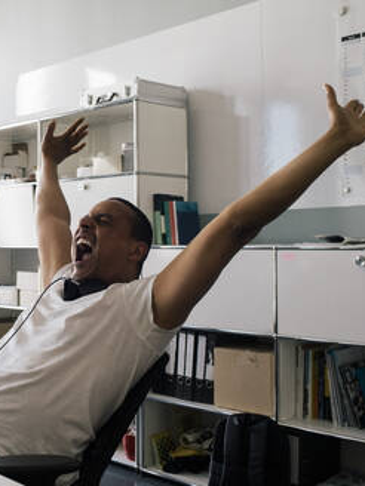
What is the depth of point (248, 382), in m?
2.713
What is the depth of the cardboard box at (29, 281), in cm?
378.7
